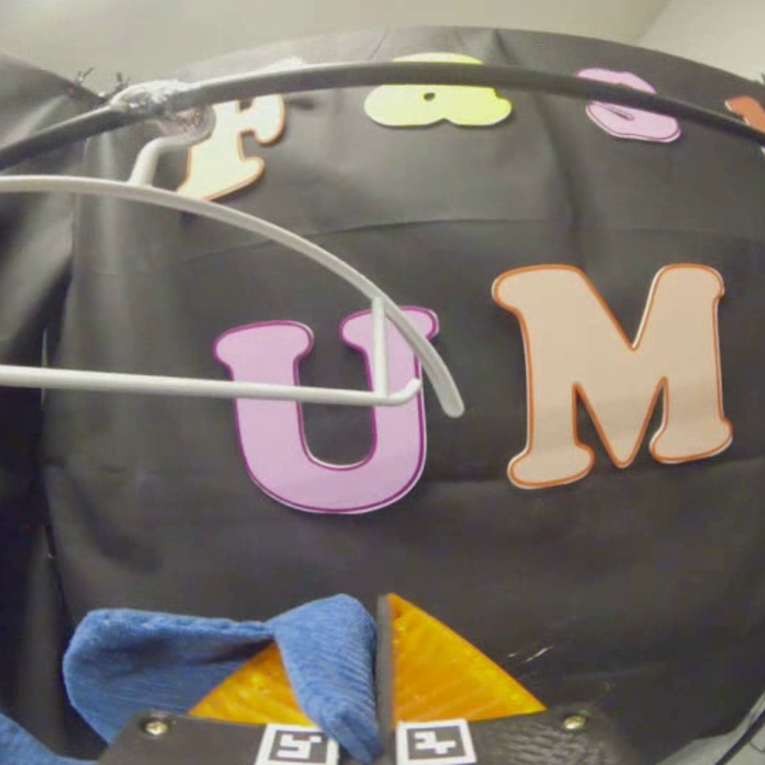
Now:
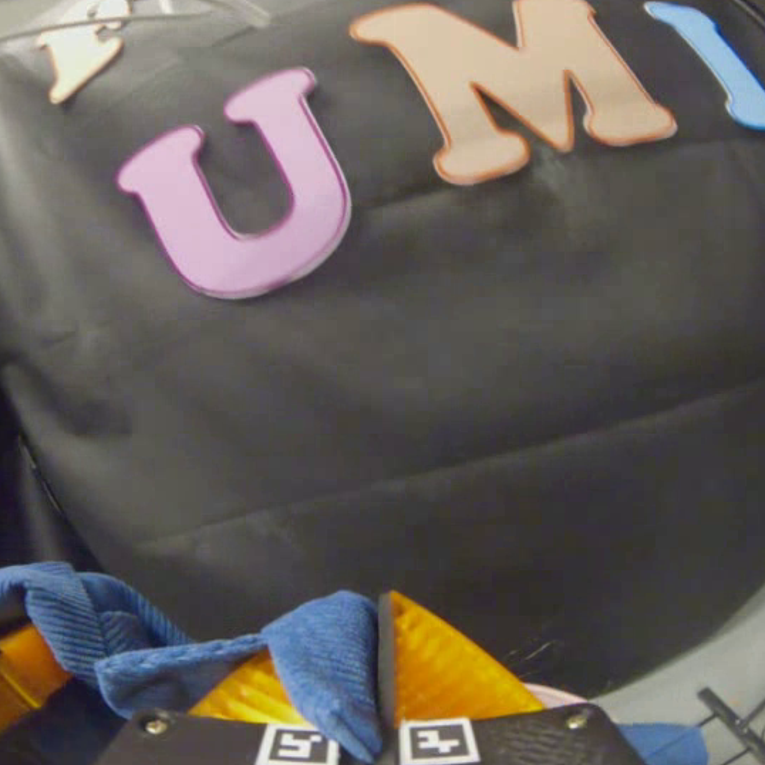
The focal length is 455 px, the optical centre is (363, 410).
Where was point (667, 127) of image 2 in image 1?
[722, 443]
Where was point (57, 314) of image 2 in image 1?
[115, 447]
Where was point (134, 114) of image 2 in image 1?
[252, 271]
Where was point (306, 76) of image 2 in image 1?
[430, 319]
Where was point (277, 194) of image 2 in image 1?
[361, 435]
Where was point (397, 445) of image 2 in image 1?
hidden
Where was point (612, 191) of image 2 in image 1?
[646, 502]
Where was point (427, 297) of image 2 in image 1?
[454, 562]
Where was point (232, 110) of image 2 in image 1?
[348, 330]
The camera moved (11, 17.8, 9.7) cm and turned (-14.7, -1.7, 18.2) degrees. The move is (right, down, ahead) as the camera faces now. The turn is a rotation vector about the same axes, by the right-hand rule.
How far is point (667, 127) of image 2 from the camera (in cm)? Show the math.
Match in image 1: (722, 443)
Lens distortion: too large to triangulate
Depth by eye ≈ 37.5 cm
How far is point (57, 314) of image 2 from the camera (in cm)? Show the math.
Match in image 1: (115, 447)
Lens distortion: too large to triangulate
Depth by eye ≈ 55.2 cm
